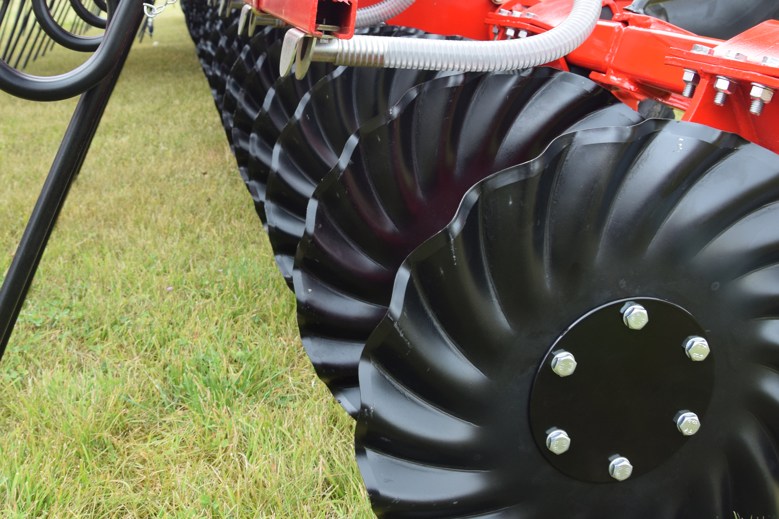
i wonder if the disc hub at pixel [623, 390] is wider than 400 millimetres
no

